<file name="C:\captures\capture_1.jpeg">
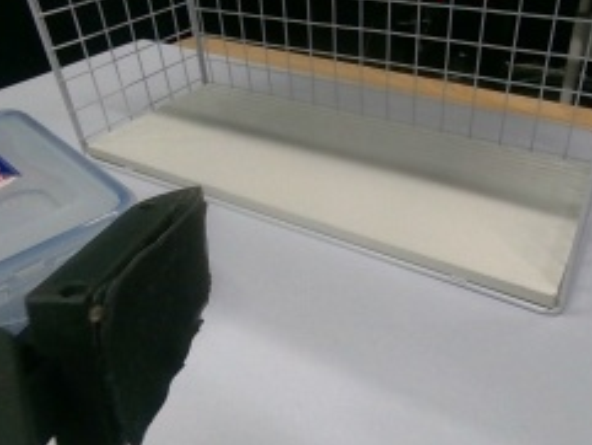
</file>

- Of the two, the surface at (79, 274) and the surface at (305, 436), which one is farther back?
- The surface at (305, 436) is the more distant one.
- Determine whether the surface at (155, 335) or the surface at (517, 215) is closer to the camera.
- I'd say the surface at (155, 335).
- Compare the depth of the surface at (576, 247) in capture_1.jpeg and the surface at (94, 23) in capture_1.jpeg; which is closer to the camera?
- The surface at (576, 247) in capture_1.jpeg sits closer.
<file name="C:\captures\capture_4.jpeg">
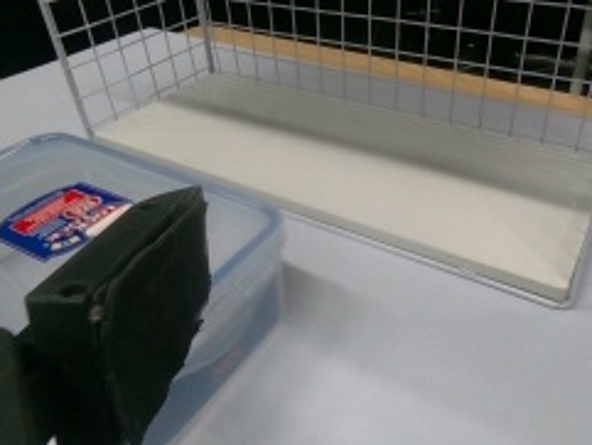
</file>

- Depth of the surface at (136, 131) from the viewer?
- About 47 centimeters.
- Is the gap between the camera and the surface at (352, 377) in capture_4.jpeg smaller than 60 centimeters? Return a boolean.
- true
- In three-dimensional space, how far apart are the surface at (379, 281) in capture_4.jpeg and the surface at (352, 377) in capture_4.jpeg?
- Best guess: 7 centimeters.
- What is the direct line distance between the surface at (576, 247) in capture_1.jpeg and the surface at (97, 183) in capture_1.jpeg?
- It's about 27 centimeters.
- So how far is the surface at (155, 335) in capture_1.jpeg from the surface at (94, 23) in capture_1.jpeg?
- About 83 centimeters.
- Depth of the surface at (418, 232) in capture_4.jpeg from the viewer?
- 32 centimeters or so.
